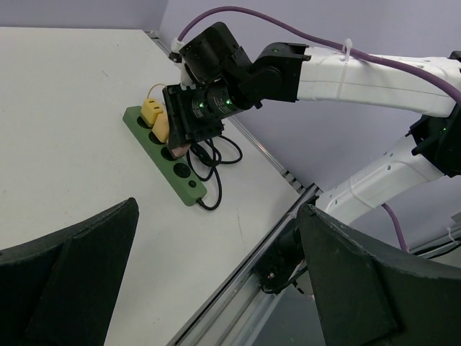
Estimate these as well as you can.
- the green power strip left-right relation to gripper: Left.
- the green power strip along-axis distance ahead of gripper: 27.4 centimeters.
